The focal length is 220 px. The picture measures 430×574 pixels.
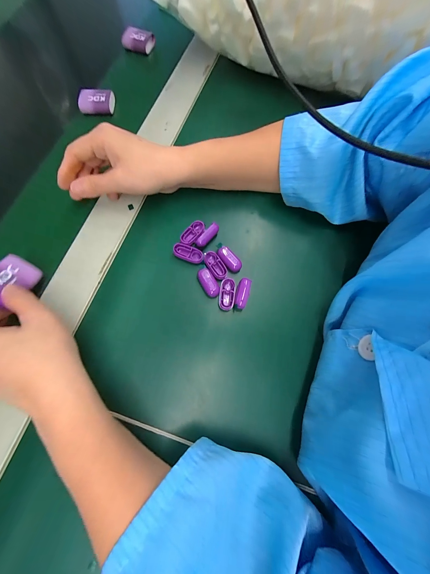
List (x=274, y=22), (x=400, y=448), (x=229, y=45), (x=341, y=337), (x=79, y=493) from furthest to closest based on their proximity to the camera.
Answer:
(x=229, y=45) → (x=274, y=22) → (x=341, y=337) → (x=79, y=493) → (x=400, y=448)

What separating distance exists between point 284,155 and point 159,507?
1.016 feet

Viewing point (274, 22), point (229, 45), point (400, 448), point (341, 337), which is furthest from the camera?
point (229, 45)

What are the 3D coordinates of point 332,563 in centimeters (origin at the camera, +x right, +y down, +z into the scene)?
(7.2, 17.0, 13.7)

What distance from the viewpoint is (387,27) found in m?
0.218

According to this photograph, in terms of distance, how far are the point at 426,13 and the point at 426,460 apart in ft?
1.173

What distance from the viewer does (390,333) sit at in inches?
6.85

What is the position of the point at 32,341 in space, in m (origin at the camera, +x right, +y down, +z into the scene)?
(-0.139, 0.041, 0.168)

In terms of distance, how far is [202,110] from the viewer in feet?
1.085

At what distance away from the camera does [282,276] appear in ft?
0.959

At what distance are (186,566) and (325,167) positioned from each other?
1.042 ft

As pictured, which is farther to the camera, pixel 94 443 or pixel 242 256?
pixel 242 256

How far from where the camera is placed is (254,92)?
321 millimetres

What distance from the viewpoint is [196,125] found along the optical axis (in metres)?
0.343

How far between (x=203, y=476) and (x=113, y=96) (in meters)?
0.448

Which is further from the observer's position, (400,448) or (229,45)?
(229,45)

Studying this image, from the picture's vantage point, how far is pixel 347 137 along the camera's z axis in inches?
7.09

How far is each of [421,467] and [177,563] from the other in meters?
0.144

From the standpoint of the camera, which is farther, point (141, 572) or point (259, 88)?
point (259, 88)

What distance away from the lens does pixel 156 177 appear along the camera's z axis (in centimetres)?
22.6

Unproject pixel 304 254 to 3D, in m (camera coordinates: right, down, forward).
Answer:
(0.114, -0.041, 0.281)

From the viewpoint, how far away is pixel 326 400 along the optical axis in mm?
180

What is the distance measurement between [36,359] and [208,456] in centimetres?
14.7
